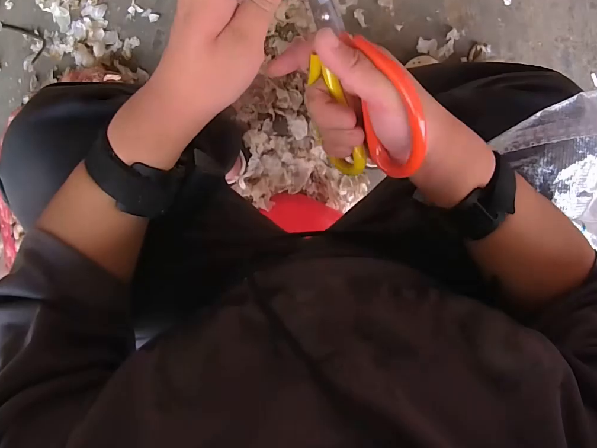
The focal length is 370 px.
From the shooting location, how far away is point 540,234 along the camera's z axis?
0.251 metres

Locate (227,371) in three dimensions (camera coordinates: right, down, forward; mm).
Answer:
(-40, 79, 184)

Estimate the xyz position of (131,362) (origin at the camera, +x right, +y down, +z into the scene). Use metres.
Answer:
(-0.101, 0.082, 0.189)

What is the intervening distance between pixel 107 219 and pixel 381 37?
26.21 inches

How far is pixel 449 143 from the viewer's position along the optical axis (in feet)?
0.770

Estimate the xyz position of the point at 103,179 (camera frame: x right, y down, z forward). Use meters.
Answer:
(-0.132, -0.028, 0.218)

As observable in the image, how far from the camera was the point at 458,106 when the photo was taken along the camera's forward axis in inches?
13.06

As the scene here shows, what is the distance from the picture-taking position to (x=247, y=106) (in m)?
0.699

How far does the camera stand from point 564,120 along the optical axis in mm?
248

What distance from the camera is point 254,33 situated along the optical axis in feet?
0.621

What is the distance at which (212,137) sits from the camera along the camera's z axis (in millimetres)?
566

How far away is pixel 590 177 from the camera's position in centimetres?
27.4

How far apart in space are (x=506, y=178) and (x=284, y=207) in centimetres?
52.0

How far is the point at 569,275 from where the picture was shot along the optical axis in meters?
0.248
